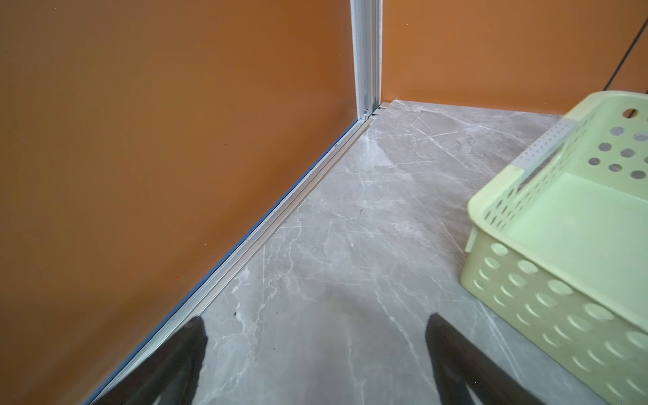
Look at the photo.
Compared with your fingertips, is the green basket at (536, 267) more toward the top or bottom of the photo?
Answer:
Top.
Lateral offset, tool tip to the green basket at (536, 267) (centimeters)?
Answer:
Right 12.1 centimeters.
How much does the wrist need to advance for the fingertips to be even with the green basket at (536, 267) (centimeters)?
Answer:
3.3 centimeters.
